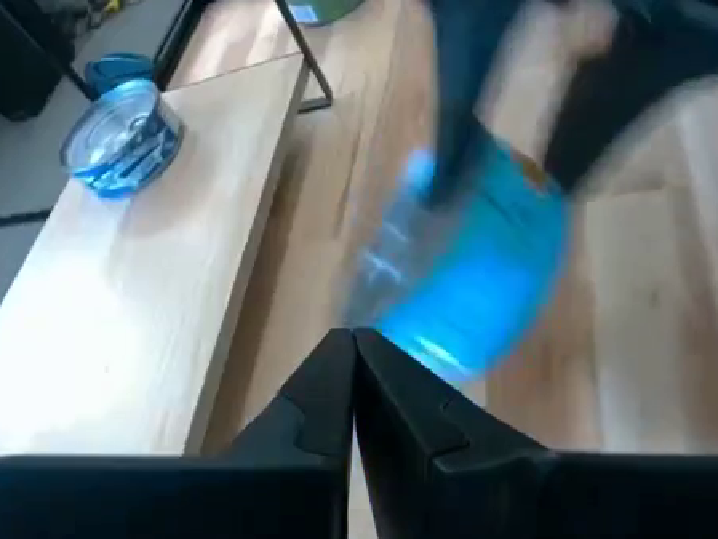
[request] How wide does the silver-lidded can located at <122, 141> measure in m?
[reply] 0.077 m.
